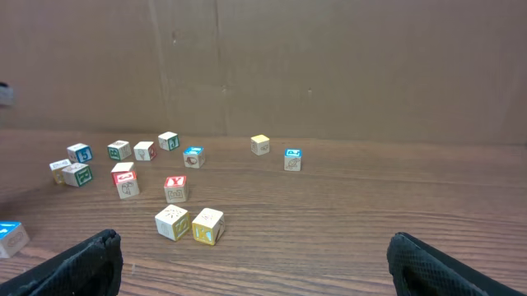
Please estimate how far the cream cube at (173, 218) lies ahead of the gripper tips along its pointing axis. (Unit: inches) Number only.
7.7
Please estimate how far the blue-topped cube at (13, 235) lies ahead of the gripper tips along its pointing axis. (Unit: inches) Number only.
7.0
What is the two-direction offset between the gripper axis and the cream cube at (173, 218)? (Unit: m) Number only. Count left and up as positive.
[0.112, -0.150]
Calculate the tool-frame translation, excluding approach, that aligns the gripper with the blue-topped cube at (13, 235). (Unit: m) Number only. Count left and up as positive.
[0.305, -0.164]
